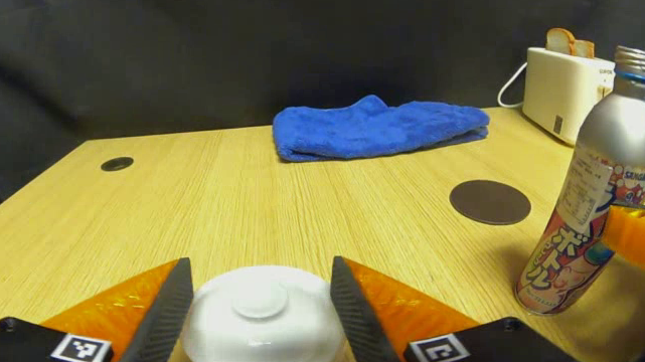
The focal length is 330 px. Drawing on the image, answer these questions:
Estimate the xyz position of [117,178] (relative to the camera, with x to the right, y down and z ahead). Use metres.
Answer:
(-0.295, 0.005, 0.401)

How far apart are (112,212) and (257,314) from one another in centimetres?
28.8

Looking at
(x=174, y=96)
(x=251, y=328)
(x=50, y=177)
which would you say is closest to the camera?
(x=251, y=328)

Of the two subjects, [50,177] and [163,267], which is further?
[50,177]

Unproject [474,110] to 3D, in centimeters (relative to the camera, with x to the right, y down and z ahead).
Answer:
(26.0, -12.2, 48.9)

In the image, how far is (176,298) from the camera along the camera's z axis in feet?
0.392

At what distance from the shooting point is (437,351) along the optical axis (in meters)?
0.078

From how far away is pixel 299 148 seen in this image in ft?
1.435

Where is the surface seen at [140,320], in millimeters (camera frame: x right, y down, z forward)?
(-59, 59, 91)

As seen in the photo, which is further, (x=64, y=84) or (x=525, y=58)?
(x=525, y=58)

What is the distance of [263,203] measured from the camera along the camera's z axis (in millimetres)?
347

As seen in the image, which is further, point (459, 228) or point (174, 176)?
point (174, 176)

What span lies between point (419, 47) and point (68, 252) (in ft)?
2.035

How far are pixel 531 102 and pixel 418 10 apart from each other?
317 millimetres

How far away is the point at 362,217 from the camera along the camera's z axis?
31.9 centimetres

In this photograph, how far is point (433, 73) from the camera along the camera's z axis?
0.552 m

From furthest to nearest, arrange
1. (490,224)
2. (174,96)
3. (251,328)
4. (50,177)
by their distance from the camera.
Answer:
(174,96) → (50,177) → (490,224) → (251,328)

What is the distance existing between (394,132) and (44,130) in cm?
67.1

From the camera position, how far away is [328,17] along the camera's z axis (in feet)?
1.522

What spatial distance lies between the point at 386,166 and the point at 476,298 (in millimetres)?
249

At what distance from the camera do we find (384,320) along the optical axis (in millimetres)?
106

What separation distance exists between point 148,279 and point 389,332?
10.1cm

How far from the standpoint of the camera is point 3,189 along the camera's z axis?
0.470 metres
